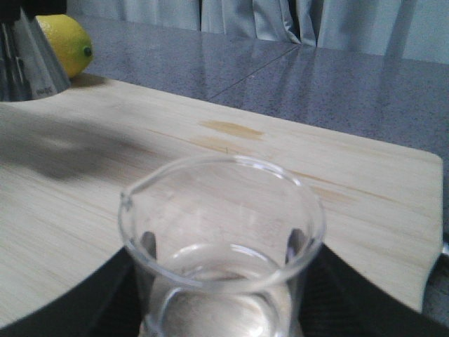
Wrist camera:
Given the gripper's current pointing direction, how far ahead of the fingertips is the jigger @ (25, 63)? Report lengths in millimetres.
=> 79 millimetres
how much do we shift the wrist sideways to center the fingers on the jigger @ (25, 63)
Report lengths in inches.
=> 3.9 inches left
